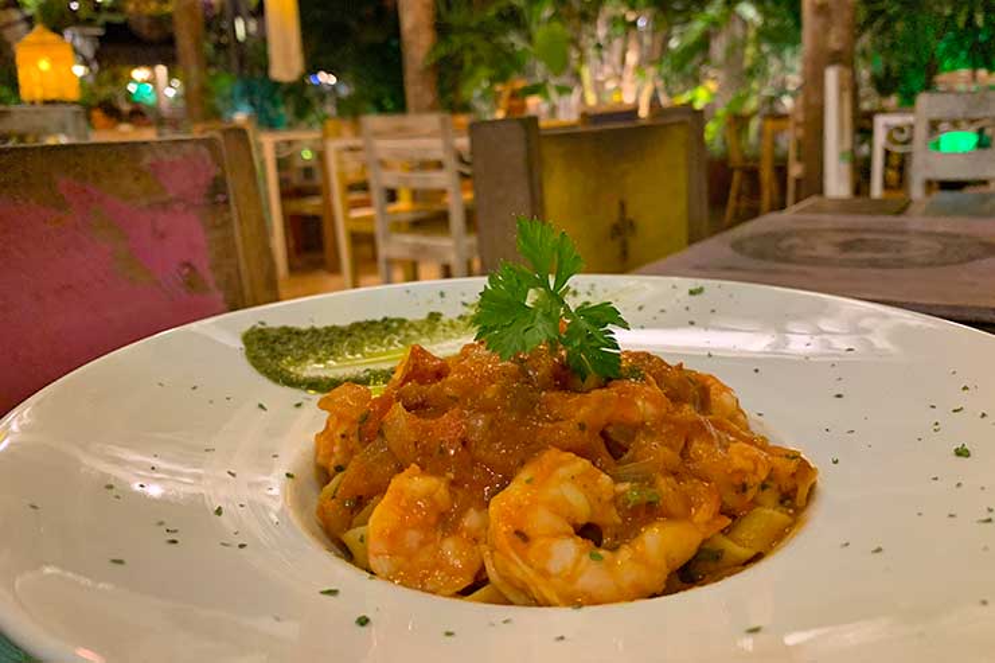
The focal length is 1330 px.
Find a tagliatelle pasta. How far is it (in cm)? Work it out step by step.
Position in the image: (553, 478)
Edges: (319, 465), (807, 490)
Size in pixels = sqrt((807 - 319)**2 + (490 - 465)**2) = 489 px
Physical size ~ 13.6 cm
Distance from the camera = focal length * physical size / size in pixels = 1330 * 13.6 / 489 = 37.0 cm
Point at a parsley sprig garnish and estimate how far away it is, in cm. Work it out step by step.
Position in the image: (545, 305)
Edges: (506, 262), (612, 377)
Size in pixels = sqrt((612 - 506)**2 + (377 - 262)**2) = 156 px
Physical size ~ 4.7 cm
Distance from the camera = focal length * physical size / size in pixels = 1330 * 4.7 / 156 = 40.1 cm
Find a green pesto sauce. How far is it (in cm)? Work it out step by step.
Position in the image: (347, 350)
Edges: (250, 361), (471, 334)
Size in pixels = sqrt((471 - 250)**2 + (361 - 334)**2) = 223 px
Physical size ~ 7.9 cm
Distance from the camera = focal length * physical size / size in pixels = 1330 * 7.9 / 223 = 47.1 cm
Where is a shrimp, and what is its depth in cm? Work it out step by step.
Position in the image: (568, 557)
Edges: (490, 517), (683, 562)
Size in pixels = sqrt((683 - 490)**2 + (562 - 517)**2) = 198 px
Physical size ~ 5.1 cm
Distance from the camera = focal length * physical size / size in pixels = 1330 * 5.1 / 198 = 34.3 cm
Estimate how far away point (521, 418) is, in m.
0.378
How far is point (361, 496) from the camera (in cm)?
39.2
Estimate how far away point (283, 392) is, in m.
0.443
